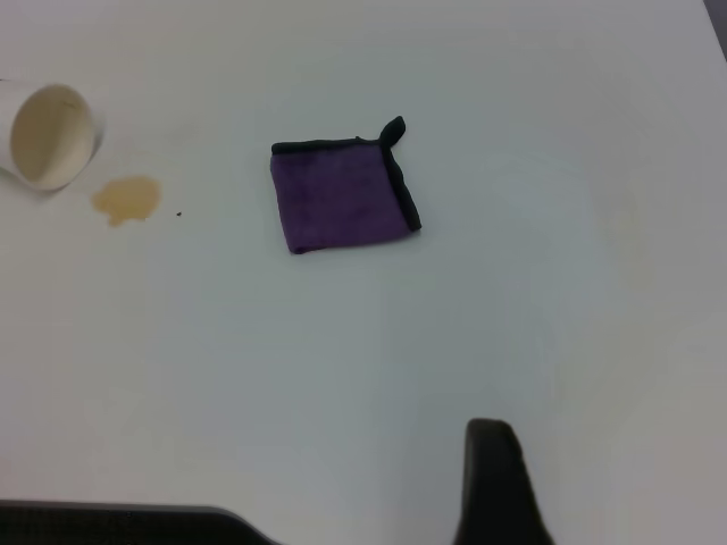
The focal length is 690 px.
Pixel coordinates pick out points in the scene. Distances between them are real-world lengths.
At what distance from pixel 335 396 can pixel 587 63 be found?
1.402ft

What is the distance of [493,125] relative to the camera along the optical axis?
643 mm

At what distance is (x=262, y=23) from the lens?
0.715 meters

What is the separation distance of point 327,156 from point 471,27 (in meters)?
0.229

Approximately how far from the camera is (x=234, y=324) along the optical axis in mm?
531

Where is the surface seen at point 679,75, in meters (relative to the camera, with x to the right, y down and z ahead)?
(0.314, -0.198, 0.678)

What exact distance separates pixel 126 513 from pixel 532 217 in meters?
0.386

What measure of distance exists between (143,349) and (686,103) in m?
0.536

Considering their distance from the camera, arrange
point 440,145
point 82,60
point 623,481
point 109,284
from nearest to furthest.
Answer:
point 623,481 → point 109,284 → point 440,145 → point 82,60

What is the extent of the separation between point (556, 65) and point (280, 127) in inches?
11.02

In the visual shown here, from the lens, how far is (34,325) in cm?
53.0

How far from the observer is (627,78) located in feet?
2.215

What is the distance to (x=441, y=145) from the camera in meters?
0.629

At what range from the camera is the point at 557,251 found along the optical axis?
0.569 m

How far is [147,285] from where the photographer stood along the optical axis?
0.549 metres

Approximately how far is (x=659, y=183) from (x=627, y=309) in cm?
13.7

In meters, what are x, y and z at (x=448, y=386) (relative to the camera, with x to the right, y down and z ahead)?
(0.066, 0.079, 0.505)

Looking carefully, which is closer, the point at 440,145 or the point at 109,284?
the point at 109,284

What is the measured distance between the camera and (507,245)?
0.572 meters

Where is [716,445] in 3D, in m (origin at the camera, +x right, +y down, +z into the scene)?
(0.249, 0.116, 0.484)

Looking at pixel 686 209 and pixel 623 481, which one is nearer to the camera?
pixel 623 481

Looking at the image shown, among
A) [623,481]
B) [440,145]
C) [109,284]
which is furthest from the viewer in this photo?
[440,145]

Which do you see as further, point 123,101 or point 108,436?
point 123,101
